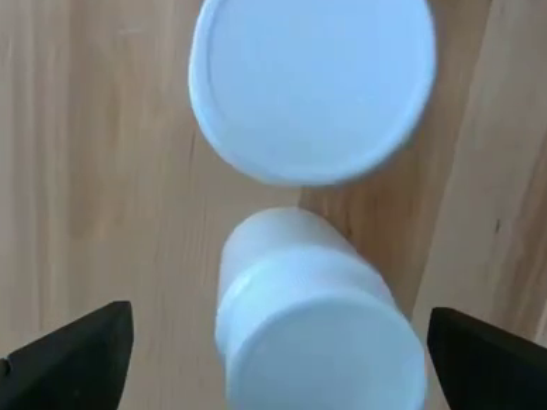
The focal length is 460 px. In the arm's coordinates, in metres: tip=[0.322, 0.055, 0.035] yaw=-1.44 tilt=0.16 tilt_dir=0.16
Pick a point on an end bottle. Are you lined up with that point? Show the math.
End bottle: at (322, 374)
Going straight down, the gripper lands at: (289, 330)
Error right in the picture ~ 0.003 m
Error up in the picture ~ 0.005 m, after correcting for the viewing angle (in raw pixels, the point is below the landing spot)
Picture right, in the arm's axes = (cos(yaw), sin(yaw)) = (cos(-1.44), sin(-1.44)) = (0.130, -0.991)
Picture up, in the arm's axes = (-sin(yaw), cos(yaw)) = (0.991, 0.130)
Move = error right * picture right + error up * picture up = 0.003 * (0.130, -0.991) + 0.005 * (0.991, 0.130) = (0.005, -0.002) m
Goal = tip + move = (0.322, 0.055) + (0.005, -0.002) = (0.327, 0.053) m
Distance to move = sqrt(0.005**2 + (-0.002)**2) = 0.005 m
Lined up (within 0.02 m)? 0.005 < 0.02, so yes
